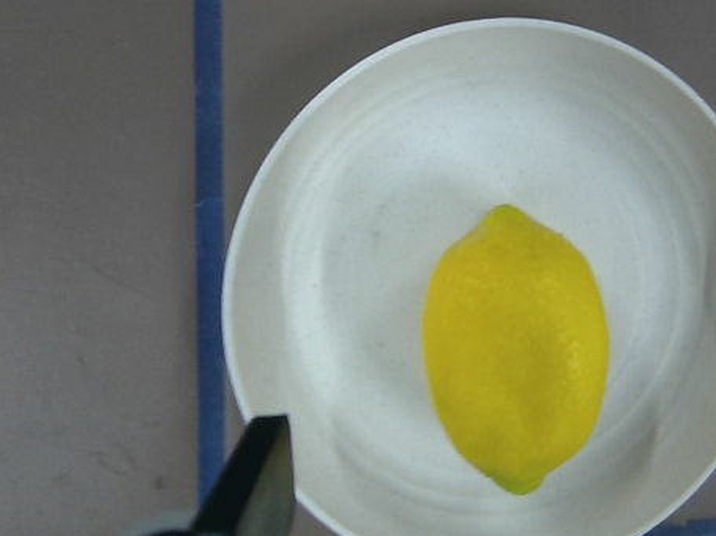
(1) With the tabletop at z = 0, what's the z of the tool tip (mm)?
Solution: 123 millimetres
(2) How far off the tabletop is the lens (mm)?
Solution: 279 millimetres
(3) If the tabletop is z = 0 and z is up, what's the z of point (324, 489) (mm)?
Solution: 21 millimetres
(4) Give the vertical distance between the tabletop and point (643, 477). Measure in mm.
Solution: 16 millimetres
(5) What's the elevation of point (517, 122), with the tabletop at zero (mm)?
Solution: 0 millimetres
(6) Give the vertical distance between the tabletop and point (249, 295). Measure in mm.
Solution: 19 millimetres
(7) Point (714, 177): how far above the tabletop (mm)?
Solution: 16 millimetres
